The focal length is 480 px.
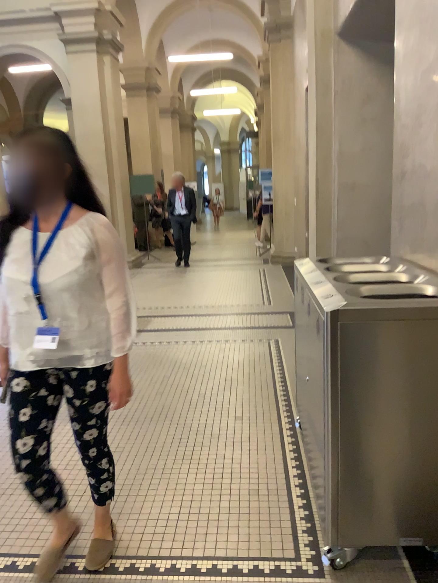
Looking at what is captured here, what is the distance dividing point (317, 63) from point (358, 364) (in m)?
3.97

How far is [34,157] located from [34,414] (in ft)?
2.94

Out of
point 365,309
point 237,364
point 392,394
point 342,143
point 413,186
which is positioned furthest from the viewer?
point 342,143

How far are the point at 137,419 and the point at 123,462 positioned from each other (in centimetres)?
51

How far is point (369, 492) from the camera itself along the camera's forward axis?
1725 mm

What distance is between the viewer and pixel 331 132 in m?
4.59

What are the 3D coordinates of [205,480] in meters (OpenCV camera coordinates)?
(-0.06, 0.97, 2.40)

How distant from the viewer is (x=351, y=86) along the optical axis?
4.38 metres

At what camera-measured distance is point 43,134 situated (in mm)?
1579

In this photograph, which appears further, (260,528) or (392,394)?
(260,528)

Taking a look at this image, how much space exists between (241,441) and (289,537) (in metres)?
0.80

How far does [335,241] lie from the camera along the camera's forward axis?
4777 mm

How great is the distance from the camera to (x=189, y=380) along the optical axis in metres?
3.72

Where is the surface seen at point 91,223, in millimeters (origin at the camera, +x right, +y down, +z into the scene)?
(-441, -216, 1685)

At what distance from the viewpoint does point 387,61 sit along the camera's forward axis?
421cm

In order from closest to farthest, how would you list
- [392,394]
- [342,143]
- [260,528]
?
[392,394] < [260,528] < [342,143]

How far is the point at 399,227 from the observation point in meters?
2.68

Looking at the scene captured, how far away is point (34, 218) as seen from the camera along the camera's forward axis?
1728 mm

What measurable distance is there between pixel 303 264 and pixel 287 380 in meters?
1.16

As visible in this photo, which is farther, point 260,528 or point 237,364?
point 237,364

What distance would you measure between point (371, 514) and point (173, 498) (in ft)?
3.10

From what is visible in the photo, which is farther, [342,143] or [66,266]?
[342,143]

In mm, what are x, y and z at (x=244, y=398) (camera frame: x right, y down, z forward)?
(179, 780, 3328)
